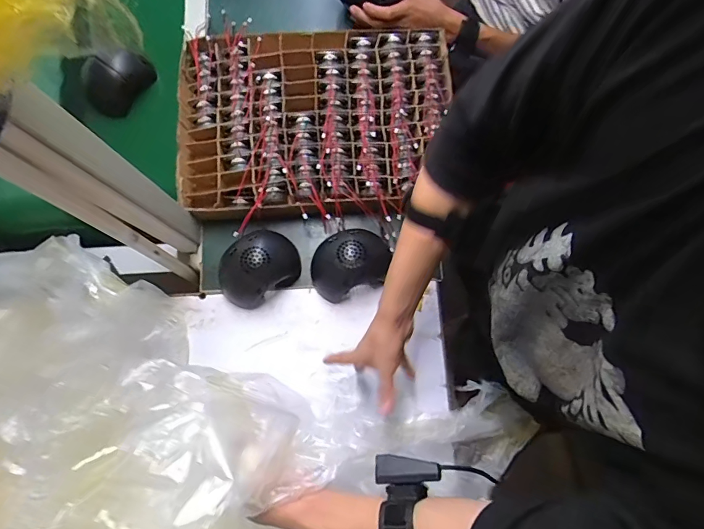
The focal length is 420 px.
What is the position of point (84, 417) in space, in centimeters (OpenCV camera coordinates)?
(-26.1, 14.9, 41.3)

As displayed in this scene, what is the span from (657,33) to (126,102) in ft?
2.664

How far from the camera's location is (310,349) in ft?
2.189

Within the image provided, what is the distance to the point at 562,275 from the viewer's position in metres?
0.325

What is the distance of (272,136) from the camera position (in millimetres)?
696

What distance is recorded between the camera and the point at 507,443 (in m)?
0.622

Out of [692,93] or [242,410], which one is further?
[242,410]

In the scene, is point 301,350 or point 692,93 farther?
point 301,350

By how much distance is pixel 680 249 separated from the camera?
23.1cm

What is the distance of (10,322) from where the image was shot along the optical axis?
1.938ft

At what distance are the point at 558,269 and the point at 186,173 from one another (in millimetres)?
590

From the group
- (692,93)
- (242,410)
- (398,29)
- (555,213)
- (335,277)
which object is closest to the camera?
(692,93)

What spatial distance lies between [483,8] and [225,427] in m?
1.009

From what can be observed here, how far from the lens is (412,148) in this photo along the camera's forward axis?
0.693 meters

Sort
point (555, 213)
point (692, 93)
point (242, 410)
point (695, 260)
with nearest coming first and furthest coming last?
1. point (692, 93)
2. point (695, 260)
3. point (555, 213)
4. point (242, 410)

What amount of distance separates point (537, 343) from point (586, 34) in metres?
0.264

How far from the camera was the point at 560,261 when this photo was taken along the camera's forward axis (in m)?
0.312

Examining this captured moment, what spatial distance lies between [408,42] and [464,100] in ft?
1.304

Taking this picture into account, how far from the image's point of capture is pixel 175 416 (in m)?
0.411

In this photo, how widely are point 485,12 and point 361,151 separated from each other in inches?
21.68

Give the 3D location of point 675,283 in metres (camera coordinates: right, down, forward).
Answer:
(0.183, 0.011, 0.239)

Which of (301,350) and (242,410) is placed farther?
(301,350)

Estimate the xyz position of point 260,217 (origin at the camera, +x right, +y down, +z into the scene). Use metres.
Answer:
(-0.152, -0.077, 0.702)
